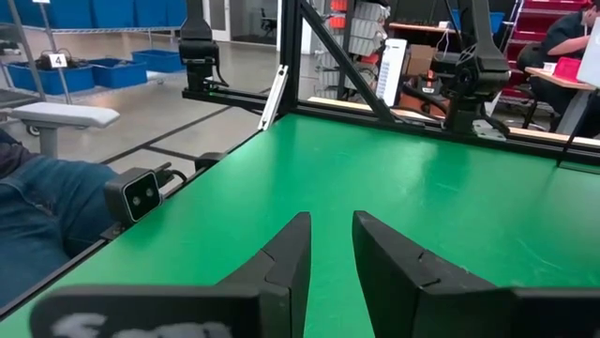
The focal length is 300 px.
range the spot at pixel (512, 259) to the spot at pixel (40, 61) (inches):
120.7
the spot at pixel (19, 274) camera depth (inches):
20.2
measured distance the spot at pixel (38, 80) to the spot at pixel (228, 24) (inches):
133.8
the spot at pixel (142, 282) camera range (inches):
9.7
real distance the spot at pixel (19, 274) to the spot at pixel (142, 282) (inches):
17.5
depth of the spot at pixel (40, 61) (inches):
89.4
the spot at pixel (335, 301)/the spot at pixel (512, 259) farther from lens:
spot at pixel (512, 259)
